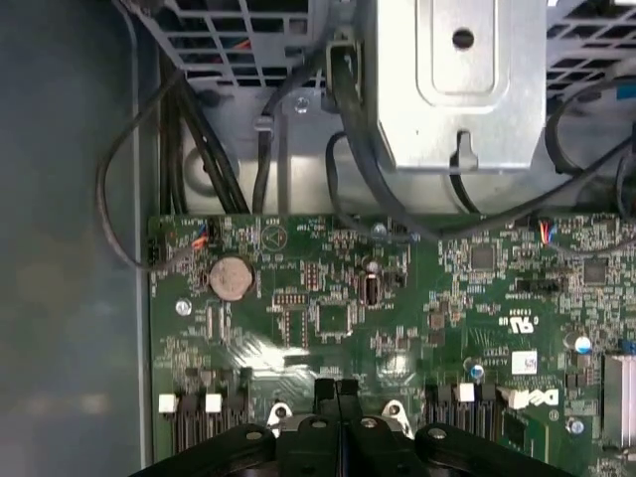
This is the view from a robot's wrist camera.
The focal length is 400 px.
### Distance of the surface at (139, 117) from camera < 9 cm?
No.

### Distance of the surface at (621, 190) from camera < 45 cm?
Yes.

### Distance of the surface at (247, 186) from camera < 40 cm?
Yes.

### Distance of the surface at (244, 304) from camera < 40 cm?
Yes.

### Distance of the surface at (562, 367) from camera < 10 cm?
No.

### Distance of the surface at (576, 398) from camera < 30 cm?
Yes.

